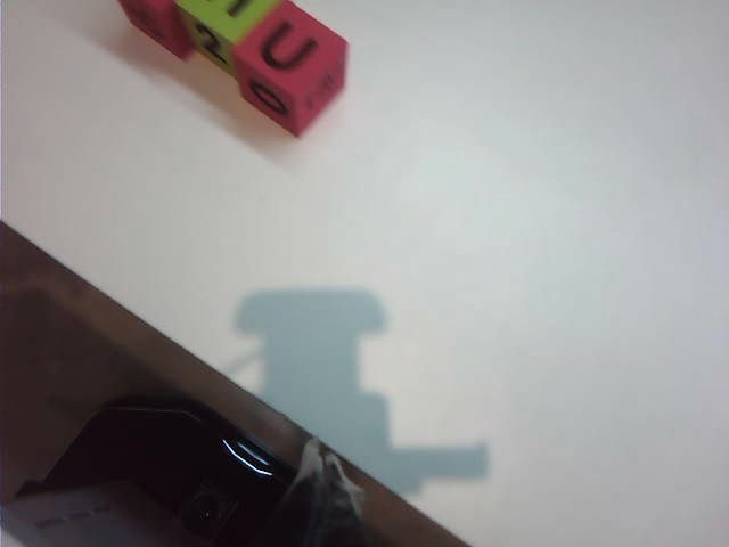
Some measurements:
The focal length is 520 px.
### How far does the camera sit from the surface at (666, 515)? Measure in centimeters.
30.9

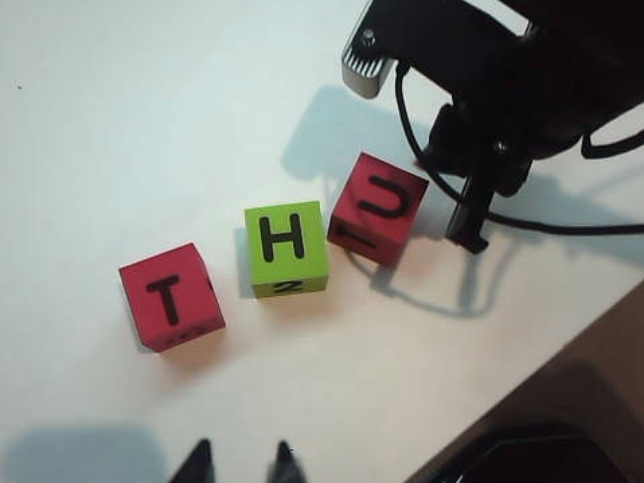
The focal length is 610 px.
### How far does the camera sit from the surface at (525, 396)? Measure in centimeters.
117.4

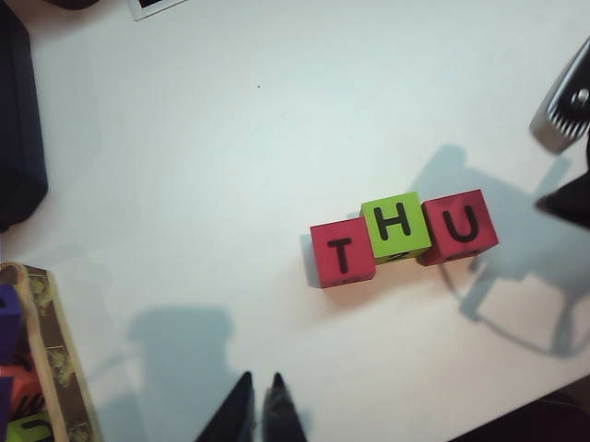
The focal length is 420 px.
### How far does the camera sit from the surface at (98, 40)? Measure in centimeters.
50.9

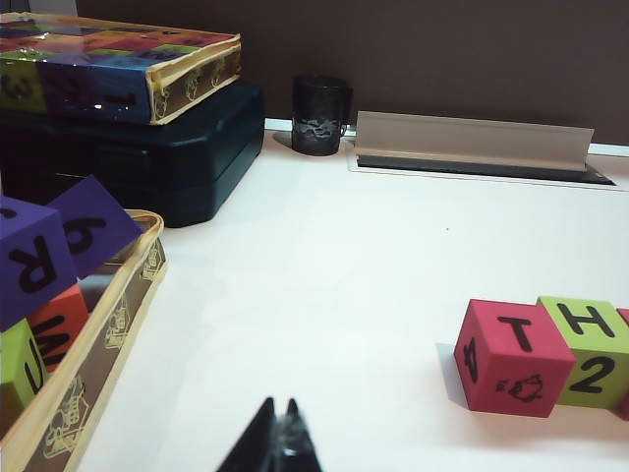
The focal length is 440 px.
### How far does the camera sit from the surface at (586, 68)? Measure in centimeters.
66.9

